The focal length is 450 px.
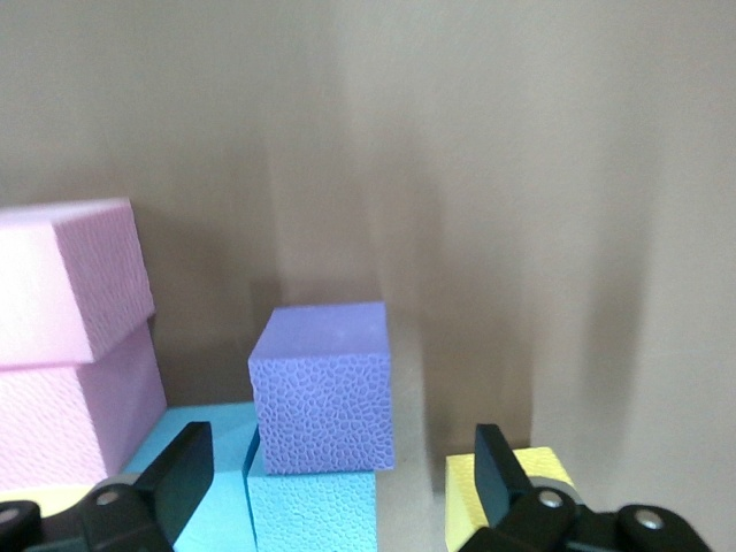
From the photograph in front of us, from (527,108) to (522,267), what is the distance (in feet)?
0.260

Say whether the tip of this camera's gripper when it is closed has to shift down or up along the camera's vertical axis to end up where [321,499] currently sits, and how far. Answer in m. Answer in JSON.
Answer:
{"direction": "down", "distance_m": 0.035}

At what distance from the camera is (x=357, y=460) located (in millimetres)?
192

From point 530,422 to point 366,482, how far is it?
4.72 inches

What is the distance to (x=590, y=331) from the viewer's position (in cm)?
24.8

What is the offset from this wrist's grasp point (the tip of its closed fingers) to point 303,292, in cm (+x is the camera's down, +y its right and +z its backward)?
(-5.6, -2.6, -7.5)

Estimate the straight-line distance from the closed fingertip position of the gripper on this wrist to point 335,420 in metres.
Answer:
0.023

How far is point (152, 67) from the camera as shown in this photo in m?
0.206

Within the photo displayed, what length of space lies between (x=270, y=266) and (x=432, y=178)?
9.5 cm

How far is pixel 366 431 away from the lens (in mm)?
188

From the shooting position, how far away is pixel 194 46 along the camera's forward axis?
0.667 feet

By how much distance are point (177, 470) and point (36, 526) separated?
3.2 centimetres

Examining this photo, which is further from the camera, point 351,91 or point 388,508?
point 388,508

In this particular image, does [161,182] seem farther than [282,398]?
Yes

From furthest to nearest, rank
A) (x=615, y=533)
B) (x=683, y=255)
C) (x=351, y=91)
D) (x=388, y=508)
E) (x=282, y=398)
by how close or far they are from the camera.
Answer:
1. (x=388, y=508)
2. (x=683, y=255)
3. (x=351, y=91)
4. (x=282, y=398)
5. (x=615, y=533)

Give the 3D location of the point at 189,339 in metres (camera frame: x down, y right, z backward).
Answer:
(0.033, -0.101, -0.247)

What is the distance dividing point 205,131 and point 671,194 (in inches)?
9.28

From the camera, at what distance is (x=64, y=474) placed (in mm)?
194

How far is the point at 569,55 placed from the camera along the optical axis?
0.206 meters

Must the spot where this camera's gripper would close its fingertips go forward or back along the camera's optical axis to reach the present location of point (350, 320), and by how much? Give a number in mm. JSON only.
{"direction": "forward", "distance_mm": 53}

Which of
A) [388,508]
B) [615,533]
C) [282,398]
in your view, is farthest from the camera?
[388,508]

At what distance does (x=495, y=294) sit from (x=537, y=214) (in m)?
0.047

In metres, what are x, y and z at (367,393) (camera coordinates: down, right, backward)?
(0.046, -0.002, -0.183)

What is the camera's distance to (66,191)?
222mm

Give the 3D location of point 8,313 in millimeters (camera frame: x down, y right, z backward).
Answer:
(13, -146, -177)

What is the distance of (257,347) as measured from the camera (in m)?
0.190

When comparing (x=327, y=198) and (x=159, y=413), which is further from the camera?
(x=159, y=413)
